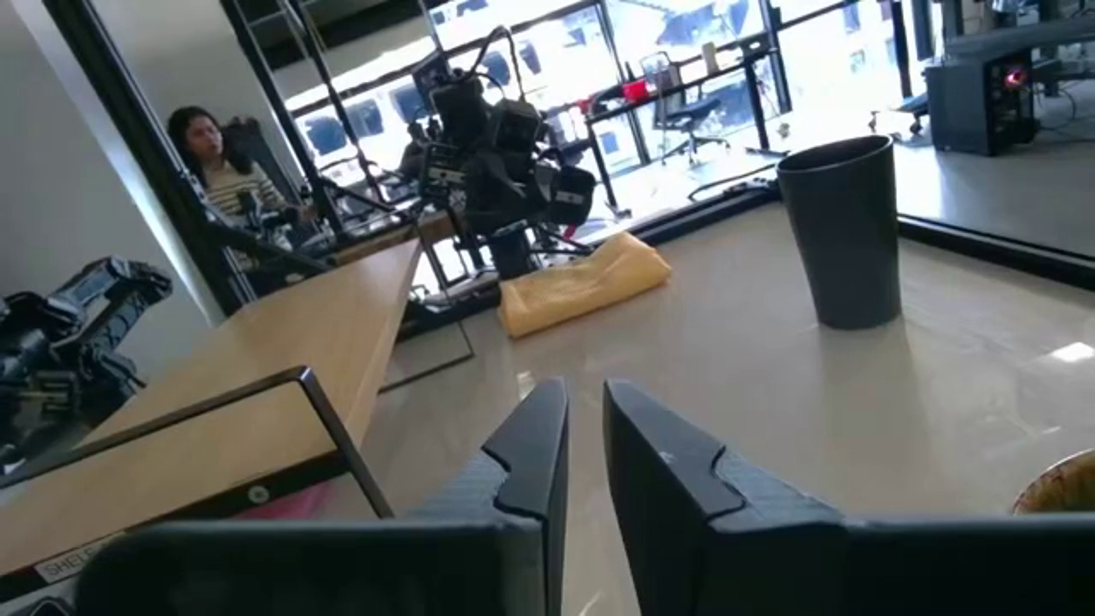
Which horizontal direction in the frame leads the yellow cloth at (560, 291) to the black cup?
Right.
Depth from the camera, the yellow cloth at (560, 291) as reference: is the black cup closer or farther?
Closer.
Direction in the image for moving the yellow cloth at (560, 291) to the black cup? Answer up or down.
Up.
